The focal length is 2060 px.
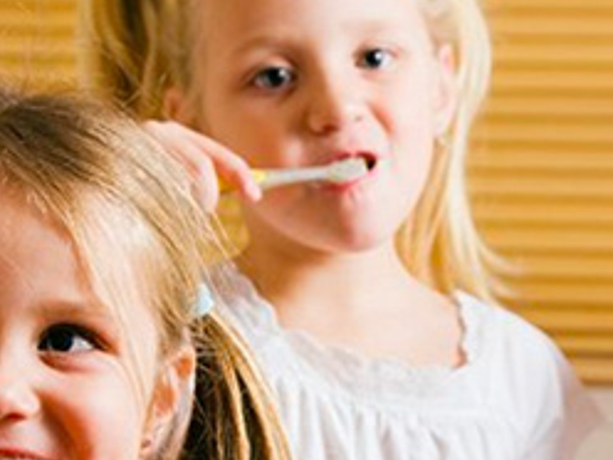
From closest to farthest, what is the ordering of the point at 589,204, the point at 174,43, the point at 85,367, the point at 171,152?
the point at 85,367 → the point at 171,152 → the point at 174,43 → the point at 589,204

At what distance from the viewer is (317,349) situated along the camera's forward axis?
1.24 m

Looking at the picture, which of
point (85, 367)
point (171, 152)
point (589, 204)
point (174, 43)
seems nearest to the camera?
point (85, 367)

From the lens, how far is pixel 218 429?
3.51 feet

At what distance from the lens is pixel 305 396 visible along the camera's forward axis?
123 cm

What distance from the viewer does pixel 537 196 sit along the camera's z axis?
7.78 feet

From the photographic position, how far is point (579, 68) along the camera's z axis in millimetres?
2354

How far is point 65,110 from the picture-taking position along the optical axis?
1.00 metres

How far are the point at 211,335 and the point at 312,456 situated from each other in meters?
0.18

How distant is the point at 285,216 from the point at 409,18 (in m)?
0.16

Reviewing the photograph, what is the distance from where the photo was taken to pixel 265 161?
1.25 m

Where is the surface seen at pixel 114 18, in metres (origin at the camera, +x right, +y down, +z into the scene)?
(-0.13, -0.14, 1.42)

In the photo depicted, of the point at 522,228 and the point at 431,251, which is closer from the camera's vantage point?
the point at 431,251

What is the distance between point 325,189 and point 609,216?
1193 mm

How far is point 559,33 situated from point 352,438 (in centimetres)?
121

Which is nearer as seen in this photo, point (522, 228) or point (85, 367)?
point (85, 367)

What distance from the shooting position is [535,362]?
1.31 metres

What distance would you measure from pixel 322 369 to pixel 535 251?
1170 millimetres

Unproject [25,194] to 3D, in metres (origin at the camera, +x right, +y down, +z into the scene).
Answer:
(-0.13, -0.02, 0.93)

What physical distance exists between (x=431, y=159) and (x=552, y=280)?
1.05 meters

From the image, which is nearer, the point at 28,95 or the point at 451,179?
the point at 28,95

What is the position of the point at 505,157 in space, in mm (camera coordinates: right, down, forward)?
(229, -84, 2366)

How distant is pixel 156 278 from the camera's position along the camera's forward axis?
0.98m
